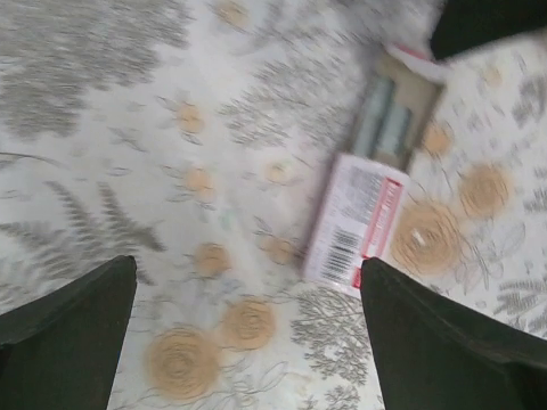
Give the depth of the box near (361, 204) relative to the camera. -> 223 mm
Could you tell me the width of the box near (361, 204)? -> 39 mm
